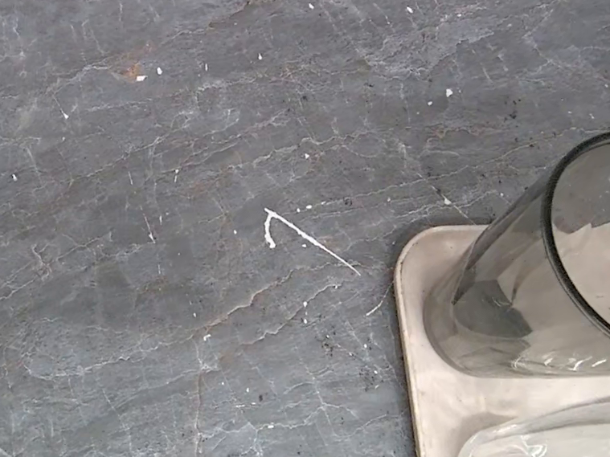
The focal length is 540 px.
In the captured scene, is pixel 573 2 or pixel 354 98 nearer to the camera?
pixel 354 98

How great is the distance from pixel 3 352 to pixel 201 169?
16.4cm

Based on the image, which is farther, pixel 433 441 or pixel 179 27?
pixel 179 27

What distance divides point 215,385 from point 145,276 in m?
0.074

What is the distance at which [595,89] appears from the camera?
1.419ft

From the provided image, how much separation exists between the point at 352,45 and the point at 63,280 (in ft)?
0.837

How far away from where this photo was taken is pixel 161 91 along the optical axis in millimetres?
366

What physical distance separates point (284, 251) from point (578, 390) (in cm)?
18.1

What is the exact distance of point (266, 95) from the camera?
15.00 inches

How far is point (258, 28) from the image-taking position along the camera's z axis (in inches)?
15.69

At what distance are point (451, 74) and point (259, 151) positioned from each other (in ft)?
0.486

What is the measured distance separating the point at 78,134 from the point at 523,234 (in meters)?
0.267

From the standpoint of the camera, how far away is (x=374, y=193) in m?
0.372

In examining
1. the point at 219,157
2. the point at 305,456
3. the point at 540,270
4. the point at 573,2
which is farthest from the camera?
the point at 573,2

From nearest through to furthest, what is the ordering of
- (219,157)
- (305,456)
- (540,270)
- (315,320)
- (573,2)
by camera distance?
1. (540,270)
2. (305,456)
3. (315,320)
4. (219,157)
5. (573,2)

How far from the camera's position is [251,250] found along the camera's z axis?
34.1 cm

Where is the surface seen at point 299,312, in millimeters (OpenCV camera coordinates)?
(-7, 47, 335)

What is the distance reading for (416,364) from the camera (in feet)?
1.099

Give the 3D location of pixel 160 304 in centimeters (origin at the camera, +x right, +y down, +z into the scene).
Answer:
(-9.0, 4.3, 31.8)

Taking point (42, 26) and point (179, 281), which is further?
point (42, 26)

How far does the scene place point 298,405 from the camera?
31.7cm

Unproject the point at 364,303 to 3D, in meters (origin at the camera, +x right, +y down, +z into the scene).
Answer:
(0.031, 0.042, 0.345)

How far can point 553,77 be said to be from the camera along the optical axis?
430 millimetres
